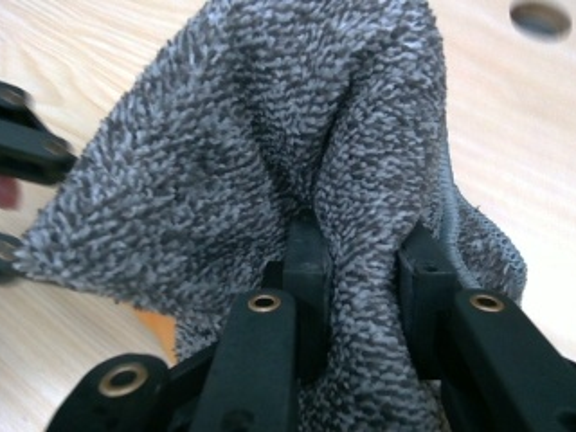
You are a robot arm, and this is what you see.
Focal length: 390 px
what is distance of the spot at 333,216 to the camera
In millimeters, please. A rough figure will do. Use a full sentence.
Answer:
The spot at 333,216 lies at roughly 88 mm from the camera.
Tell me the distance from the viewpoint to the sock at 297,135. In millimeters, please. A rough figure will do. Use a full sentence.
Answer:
From the lens, the sock at 297,135 is about 87 mm away.
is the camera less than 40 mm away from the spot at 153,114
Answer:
nope
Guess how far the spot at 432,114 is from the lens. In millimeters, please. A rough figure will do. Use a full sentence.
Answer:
The camera's distance to the spot at 432,114 comes out to 83 mm.
